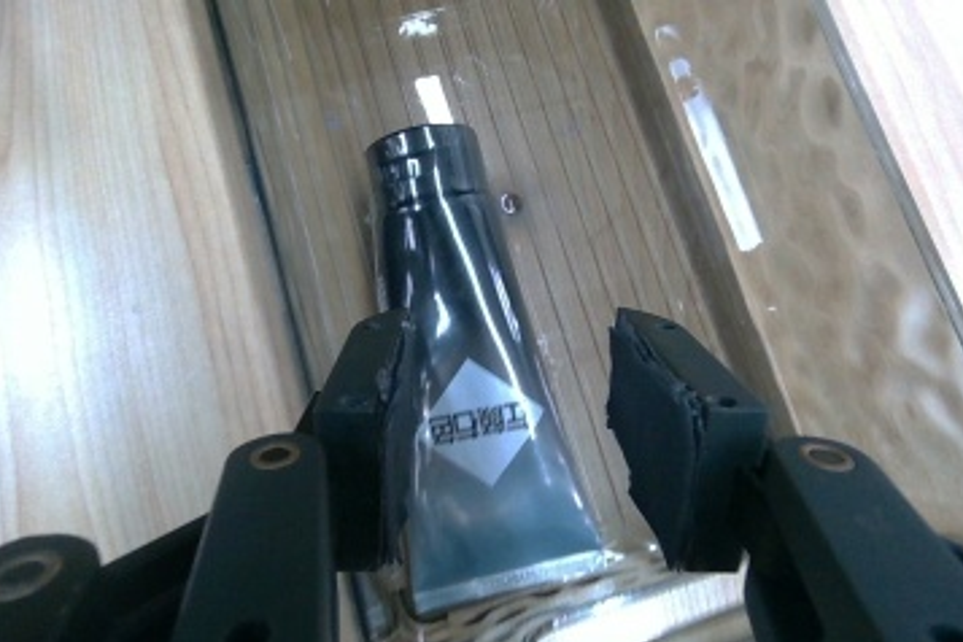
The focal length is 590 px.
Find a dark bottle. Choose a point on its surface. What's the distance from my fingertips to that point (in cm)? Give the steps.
Where the fingertips would meet: pixel (509, 357), depth ≈ 11.2 cm
Dark bottle: pixel (500, 535), depth ≈ 17.0 cm
Forward = object depth - fingertip depth = 17.0 - 11.2 = 5.8 cm
Right of the fingertips ≈ 0.2 cm
Down from the fingertips ≈ 5.5 cm
Distance = sqrt(forward^2 + right^2 + down^2) = sqrt(5.8^2 + 0.2^2 + 5.5^2) = 8.0 cm
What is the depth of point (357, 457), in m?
0.073
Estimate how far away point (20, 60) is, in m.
0.213
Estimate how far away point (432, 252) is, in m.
0.176
